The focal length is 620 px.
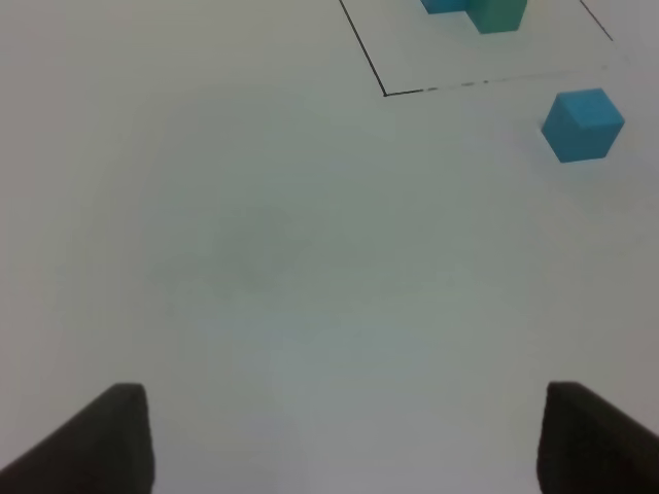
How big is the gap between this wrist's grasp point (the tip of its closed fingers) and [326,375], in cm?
24.6

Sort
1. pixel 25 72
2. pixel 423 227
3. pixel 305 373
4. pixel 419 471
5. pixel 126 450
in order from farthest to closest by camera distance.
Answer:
1. pixel 25 72
2. pixel 423 227
3. pixel 305 373
4. pixel 419 471
5. pixel 126 450

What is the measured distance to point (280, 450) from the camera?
13.25 inches

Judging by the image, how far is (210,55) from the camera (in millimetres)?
545

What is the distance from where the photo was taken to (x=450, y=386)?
1.205 feet

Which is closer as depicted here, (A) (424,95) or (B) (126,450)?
(B) (126,450)

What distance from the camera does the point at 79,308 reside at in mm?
379

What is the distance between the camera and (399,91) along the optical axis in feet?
1.751

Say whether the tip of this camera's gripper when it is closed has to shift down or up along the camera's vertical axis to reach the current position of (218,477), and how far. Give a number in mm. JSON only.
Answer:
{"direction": "down", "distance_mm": 87}

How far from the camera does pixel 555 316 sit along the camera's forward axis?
1.322 feet

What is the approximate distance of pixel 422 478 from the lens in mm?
334

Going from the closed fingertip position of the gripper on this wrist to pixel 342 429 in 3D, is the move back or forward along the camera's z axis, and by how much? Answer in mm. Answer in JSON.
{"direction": "forward", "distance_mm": 223}

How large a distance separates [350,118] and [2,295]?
0.282 m

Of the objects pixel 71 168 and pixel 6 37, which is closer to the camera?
pixel 71 168

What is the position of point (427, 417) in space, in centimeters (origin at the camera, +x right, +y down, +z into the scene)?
(5.2, 9.4, 35.5)

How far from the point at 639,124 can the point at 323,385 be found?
0.361 m

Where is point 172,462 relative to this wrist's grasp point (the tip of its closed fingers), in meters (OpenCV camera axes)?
(-0.088, 0.080, 0.204)

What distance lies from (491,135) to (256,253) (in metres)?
0.222

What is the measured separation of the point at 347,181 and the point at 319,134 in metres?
0.055

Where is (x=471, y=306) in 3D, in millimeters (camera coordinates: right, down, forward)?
(88, 36, 403)

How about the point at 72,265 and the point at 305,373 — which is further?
the point at 72,265

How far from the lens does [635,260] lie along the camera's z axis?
0.436 metres

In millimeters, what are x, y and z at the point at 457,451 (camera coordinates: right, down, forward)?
(67, 110, 344)

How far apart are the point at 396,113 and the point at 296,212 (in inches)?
5.44

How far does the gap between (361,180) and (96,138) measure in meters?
0.201

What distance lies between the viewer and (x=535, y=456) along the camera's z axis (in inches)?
13.58

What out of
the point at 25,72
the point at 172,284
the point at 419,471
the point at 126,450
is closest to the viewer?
the point at 126,450
